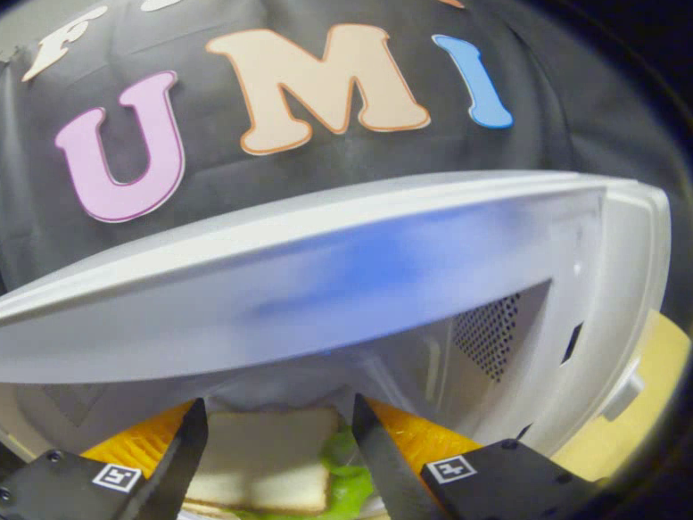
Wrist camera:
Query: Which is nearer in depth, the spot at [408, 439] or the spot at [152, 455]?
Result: The spot at [152, 455].
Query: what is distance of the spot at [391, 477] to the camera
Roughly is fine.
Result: 75 mm.
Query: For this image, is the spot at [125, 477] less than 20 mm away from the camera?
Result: No.
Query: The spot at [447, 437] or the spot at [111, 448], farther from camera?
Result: The spot at [447, 437].
